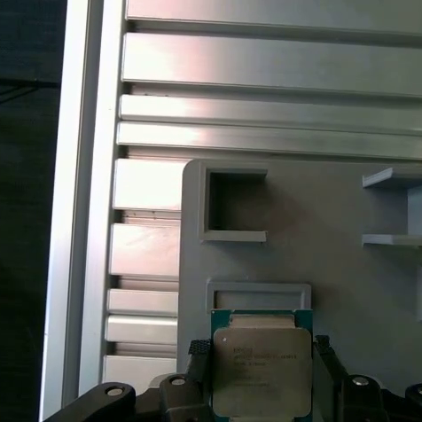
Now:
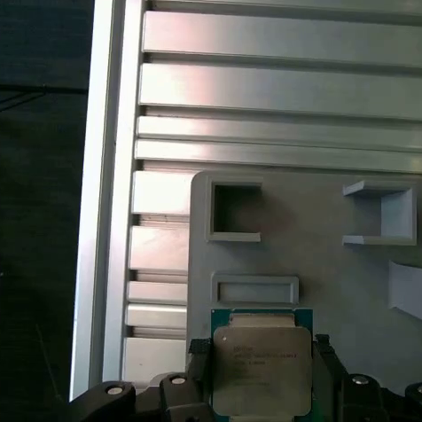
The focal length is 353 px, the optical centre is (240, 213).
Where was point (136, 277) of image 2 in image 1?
[119, 284]
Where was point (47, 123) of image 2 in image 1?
[40, 120]
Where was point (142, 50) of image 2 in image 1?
[125, 17]
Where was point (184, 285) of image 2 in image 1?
[175, 294]
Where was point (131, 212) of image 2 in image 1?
[112, 207]
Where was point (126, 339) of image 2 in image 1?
[106, 358]
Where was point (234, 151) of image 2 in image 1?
[233, 135]
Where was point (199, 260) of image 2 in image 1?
[192, 263]
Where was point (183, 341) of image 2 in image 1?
[172, 359]
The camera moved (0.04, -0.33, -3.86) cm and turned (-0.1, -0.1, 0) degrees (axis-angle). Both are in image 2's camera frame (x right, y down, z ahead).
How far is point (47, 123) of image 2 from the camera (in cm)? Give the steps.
Same point in image 1: (40, 120)
Lens distortion: small
Corrected for the turn = (40, 120) rotated by (0.1, 0.1, 0) degrees = (41, 119)
Shift in x = 41 - 47 = -6 px, too small to triangulate
Depth by eye ≈ 112.7 cm
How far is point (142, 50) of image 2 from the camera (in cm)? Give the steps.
Same point in image 1: (125, 17)
Lens distortion: small
Corrected for the turn = (125, 17) rotated by (0.1, 0.1, 0) degrees = (126, 16)
Shift in y = 16 - 50 = -34 px
Pixels from centre = 16 - 213 = -197 px
Depth = (focal length * move down - pixels from centre * move ahead) / shift = (353 * (-0.33) - (-197) * (-3.86)) / (-34) = (-116.49 - 760.42) / (-34) = -876.91 / (-34) = 25.8 cm
